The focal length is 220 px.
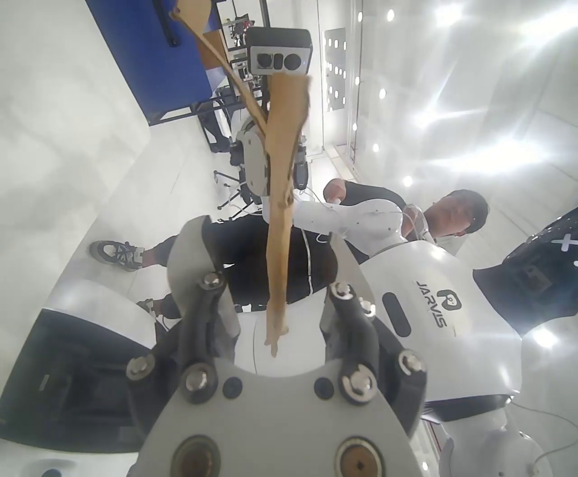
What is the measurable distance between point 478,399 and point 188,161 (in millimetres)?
2693

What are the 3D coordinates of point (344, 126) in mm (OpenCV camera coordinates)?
(2078, -3658, 6955)

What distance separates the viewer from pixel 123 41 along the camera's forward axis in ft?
1.593

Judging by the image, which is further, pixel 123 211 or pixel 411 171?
pixel 411 171

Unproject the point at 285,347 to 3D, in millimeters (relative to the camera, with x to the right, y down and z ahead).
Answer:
(9, 204, 402)

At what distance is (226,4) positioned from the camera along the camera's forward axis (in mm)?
3837

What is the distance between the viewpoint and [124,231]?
1265 millimetres

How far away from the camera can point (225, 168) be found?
12.046ft

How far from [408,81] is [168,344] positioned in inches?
258.31

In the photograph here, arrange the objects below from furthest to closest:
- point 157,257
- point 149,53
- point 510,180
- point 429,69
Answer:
point 429,69 > point 510,180 > point 157,257 > point 149,53

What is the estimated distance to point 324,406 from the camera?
0.179 feet

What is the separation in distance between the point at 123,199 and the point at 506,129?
550.2 cm

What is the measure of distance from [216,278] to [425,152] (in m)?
6.190

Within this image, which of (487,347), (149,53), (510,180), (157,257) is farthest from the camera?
(510,180)

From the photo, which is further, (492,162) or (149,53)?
(492,162)

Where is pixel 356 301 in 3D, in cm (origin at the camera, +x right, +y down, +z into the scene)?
(3.1, 2.6, 8.9)

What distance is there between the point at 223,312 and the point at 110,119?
0.487 m

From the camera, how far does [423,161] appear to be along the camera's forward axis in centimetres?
497.1

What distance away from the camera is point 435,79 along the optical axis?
415.1 centimetres

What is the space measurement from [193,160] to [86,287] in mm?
2193

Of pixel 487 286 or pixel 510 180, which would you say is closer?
pixel 487 286

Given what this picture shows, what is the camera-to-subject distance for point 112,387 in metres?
0.609

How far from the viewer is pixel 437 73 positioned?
13.335 feet
